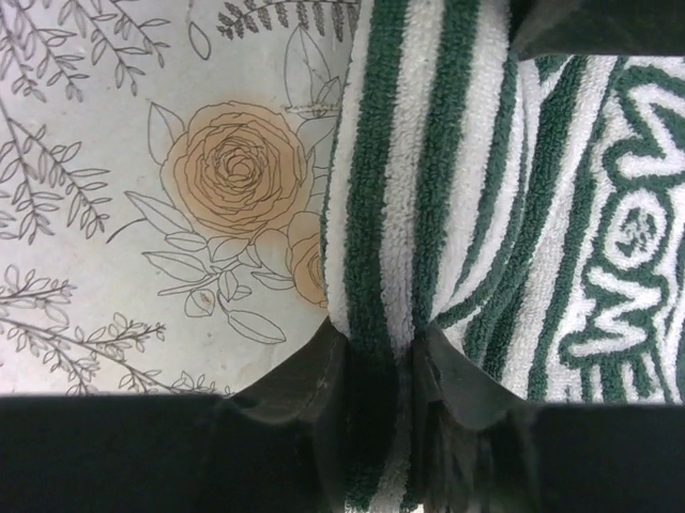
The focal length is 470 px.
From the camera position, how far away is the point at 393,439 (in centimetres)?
11.3

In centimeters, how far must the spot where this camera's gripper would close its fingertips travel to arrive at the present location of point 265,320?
3.7

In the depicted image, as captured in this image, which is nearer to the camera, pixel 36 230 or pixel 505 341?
pixel 36 230

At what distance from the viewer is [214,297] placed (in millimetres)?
145

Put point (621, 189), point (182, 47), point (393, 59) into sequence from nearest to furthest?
point (393, 59)
point (182, 47)
point (621, 189)

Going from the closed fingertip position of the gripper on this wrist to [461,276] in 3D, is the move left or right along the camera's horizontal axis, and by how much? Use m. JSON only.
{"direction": "right", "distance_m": 0.021}

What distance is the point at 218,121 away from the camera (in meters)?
0.134

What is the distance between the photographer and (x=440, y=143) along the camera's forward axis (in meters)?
0.107

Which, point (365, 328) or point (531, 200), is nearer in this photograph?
point (365, 328)

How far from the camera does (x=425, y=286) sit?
11.2 centimetres

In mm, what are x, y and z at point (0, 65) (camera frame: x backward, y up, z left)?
(-118, 45, 81)

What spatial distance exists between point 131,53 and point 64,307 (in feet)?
0.231

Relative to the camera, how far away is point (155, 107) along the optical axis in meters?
0.129

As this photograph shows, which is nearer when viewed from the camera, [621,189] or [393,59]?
[393,59]

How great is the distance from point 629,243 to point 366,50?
0.121 meters

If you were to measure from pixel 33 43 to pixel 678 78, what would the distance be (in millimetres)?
192

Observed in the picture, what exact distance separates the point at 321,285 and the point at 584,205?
0.094m

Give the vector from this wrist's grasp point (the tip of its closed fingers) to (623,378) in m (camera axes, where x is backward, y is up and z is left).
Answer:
(-0.021, -0.028, -0.097)

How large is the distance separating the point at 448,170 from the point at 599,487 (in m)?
0.082

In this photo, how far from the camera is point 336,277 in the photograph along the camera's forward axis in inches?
4.31

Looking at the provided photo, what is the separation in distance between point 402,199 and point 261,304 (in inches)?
2.54

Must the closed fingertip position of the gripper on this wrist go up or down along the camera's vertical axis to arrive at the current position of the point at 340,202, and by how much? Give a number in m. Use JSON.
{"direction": "up", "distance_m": 0.032}

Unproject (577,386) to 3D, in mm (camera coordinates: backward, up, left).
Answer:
(-165, -49, -88)

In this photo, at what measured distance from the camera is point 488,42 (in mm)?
104

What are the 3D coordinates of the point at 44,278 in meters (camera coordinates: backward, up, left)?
(-0.130, -0.006, 0.079)

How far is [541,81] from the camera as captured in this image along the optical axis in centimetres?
13.7

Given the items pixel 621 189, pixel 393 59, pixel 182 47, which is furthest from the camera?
pixel 621 189
